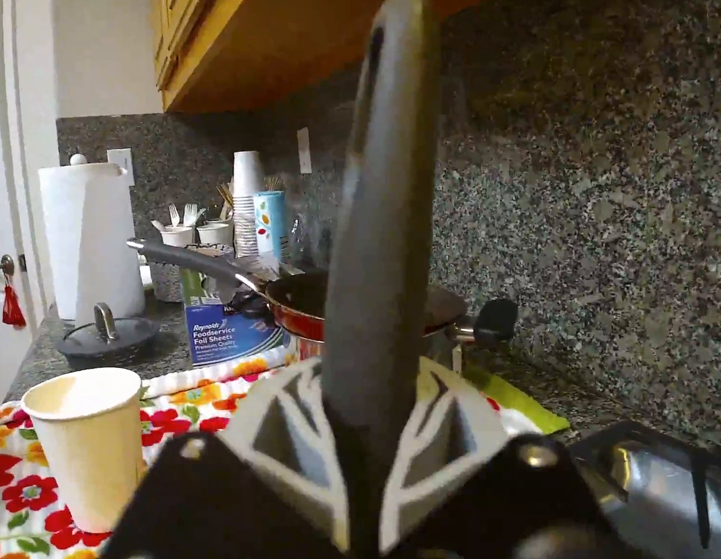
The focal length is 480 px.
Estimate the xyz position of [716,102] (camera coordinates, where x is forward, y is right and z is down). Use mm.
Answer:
(334, 289, -138)

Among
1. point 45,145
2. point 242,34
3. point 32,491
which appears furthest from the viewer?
point 45,145

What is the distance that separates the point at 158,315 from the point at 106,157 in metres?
0.750

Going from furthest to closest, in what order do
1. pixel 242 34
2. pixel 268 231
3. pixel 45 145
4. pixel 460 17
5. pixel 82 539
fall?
pixel 45 145 > pixel 268 231 > pixel 242 34 > pixel 460 17 > pixel 82 539

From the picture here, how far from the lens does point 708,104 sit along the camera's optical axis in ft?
1.118

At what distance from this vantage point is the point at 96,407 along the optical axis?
37.3 cm

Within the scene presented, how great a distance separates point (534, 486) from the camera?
73mm

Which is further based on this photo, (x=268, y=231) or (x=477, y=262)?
(x=268, y=231)

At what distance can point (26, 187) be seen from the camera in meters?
1.367

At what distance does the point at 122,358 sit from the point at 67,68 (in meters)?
1.090

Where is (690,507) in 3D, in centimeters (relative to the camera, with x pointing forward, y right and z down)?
(30.9, 23.4, 16.7)

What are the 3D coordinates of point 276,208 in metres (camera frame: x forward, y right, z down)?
(0.998, -0.181, -0.148)

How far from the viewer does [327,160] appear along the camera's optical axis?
1041 millimetres

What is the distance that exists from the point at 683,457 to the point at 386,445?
14.36 inches

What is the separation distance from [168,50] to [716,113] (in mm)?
1054

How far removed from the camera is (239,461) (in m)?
0.080

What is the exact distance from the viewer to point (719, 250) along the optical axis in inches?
14.17

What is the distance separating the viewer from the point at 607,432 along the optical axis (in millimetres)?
389

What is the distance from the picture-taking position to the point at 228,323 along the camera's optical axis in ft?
2.035

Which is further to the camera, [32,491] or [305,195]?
[305,195]

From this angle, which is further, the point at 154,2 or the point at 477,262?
the point at 154,2

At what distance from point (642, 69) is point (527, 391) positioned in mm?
349

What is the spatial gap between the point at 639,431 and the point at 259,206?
0.823 m
